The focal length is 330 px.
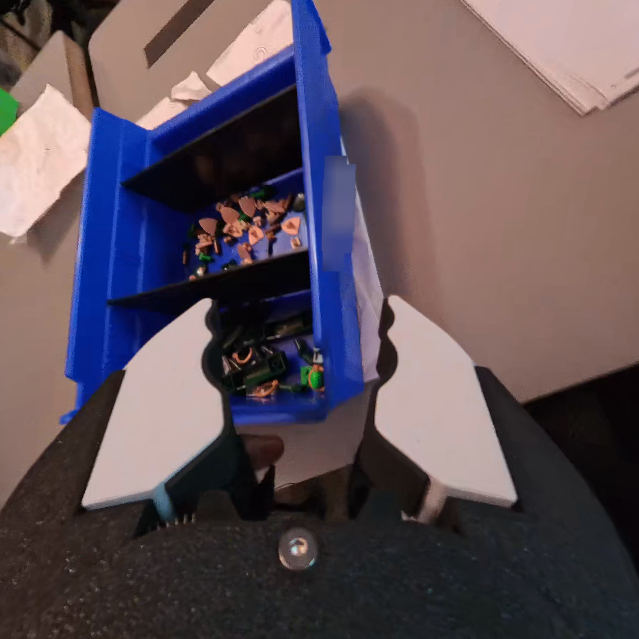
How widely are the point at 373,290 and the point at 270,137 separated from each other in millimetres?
148

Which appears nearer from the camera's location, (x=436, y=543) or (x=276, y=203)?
(x=436, y=543)

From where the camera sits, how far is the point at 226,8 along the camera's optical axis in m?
0.398

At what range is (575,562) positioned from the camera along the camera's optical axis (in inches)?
2.10

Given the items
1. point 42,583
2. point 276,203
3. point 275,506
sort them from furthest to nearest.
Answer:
1. point 276,203
2. point 275,506
3. point 42,583

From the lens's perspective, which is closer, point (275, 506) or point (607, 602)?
point (607, 602)

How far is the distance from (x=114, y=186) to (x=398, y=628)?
1.172 feet

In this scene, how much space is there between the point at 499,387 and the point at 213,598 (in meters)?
0.076

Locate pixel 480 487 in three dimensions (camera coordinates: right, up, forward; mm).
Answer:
(30, -32, 63)

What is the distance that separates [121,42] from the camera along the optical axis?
1.602ft

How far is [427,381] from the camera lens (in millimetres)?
86

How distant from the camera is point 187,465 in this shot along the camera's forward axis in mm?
64

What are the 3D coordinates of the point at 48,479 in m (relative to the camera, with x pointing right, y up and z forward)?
(-0.053, -0.031, 0.060)

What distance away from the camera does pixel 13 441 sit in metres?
0.348

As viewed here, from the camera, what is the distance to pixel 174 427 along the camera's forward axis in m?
0.071

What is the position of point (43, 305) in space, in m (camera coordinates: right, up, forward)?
(-0.335, 0.017, 0.374)

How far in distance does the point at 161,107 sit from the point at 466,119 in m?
0.366

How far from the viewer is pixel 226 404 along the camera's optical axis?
7.7cm

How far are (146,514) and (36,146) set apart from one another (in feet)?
2.009

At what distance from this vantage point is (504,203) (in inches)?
9.26

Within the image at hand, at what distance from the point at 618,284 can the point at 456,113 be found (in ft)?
0.541

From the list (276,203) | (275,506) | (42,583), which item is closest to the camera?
(42,583)
